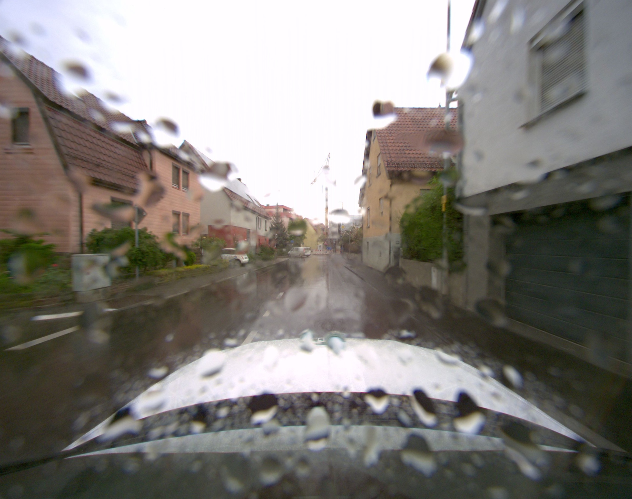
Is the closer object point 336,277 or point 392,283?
point 392,283

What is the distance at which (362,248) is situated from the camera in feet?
64.2

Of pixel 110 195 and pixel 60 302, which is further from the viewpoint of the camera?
pixel 110 195

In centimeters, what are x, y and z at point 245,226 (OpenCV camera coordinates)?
(-856, -243, 2711)

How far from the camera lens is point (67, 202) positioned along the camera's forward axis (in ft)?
27.7

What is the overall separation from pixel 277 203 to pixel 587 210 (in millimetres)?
55199

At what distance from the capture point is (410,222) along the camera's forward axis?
8.60 metres

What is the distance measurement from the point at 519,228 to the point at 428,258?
10.3ft

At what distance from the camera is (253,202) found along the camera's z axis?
3350cm

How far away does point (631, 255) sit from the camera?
2.61 meters

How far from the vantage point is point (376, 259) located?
14.7 m

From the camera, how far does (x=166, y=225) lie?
13.4 m

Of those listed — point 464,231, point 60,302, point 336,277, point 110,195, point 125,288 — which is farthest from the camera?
point 336,277

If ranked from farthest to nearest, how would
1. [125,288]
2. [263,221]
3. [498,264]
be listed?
[263,221], [125,288], [498,264]

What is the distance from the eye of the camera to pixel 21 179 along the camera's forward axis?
27.7 ft

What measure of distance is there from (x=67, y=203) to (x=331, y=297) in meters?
9.93

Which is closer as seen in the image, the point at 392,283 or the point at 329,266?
the point at 392,283

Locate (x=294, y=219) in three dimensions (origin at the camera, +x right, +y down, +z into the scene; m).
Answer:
(-7.46, -8.12, 67.43)

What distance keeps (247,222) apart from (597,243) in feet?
90.3

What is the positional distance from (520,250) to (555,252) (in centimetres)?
63

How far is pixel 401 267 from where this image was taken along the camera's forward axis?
32.7 ft

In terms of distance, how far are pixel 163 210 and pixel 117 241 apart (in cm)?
589

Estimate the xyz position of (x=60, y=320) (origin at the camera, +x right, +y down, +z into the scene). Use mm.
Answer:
(-6603, 1817, 6000)
